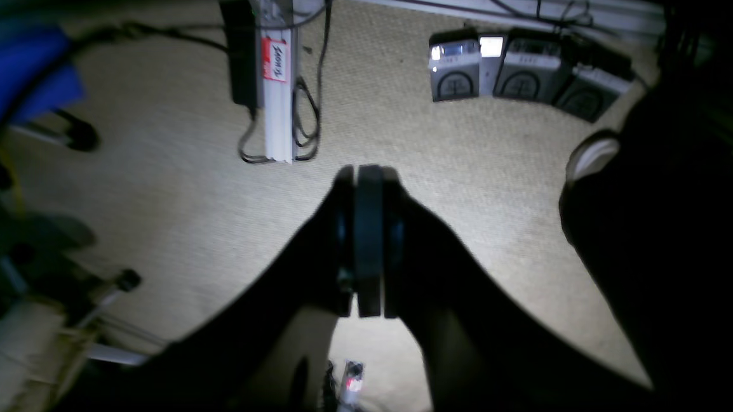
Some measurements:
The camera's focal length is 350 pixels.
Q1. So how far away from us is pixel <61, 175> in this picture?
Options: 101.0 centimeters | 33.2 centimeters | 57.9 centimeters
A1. 101.0 centimeters

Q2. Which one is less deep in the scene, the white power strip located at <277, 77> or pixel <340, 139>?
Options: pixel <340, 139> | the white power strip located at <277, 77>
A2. the white power strip located at <277, 77>

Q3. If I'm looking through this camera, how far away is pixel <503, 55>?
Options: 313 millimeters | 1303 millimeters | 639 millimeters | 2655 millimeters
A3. 639 millimeters

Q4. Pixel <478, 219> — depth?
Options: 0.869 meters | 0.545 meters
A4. 0.869 meters

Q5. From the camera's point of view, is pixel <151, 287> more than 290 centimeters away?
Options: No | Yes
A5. No

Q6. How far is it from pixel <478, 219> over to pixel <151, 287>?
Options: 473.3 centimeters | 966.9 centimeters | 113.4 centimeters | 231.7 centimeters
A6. 113.4 centimeters

